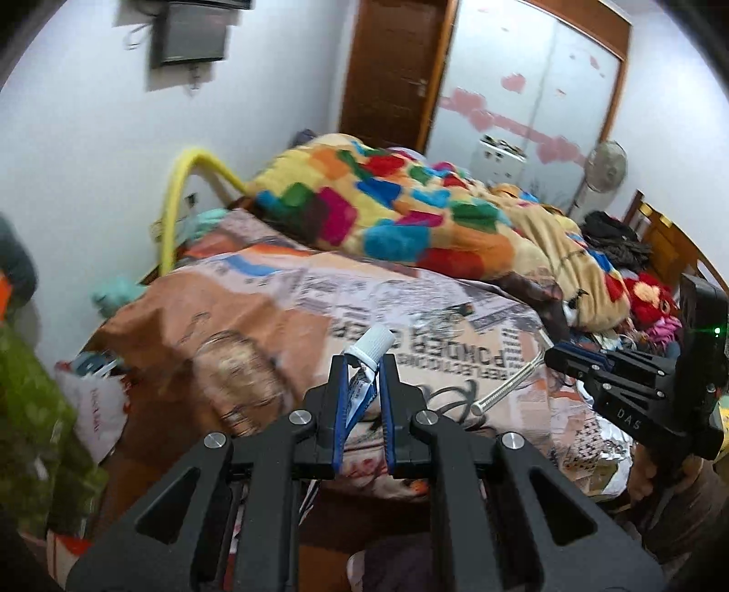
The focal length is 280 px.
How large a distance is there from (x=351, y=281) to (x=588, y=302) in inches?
28.83

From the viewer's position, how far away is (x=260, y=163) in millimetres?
1662

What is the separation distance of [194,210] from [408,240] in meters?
1.147

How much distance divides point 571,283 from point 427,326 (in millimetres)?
518

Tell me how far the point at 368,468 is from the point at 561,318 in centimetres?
58.5

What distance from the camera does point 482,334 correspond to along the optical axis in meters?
0.515

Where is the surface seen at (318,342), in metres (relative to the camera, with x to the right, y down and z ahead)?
(-0.077, 0.080, 0.454)

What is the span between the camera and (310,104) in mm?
2014

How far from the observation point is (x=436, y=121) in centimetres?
185.5

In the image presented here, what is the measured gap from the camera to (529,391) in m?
0.427

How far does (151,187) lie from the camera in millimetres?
857

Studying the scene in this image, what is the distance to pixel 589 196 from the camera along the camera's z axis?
1.629 metres

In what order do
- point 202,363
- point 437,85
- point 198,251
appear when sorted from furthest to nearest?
point 437,85, point 198,251, point 202,363

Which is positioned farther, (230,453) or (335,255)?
(335,255)

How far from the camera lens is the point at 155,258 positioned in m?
1.013

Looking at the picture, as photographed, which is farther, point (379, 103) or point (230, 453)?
point (379, 103)

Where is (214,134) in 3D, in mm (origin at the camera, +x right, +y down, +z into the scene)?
(-775, -822, 1113)

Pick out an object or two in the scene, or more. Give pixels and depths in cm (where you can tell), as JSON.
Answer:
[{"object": "newspaper-print sheet", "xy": [292, 319], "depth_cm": 48.1}, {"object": "patchwork blanket", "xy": [410, 214], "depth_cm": 80.3}, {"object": "white plastic bag", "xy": [98, 410]}, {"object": "squeezed toothpaste tube", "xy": [370, 353], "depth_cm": 12.0}]
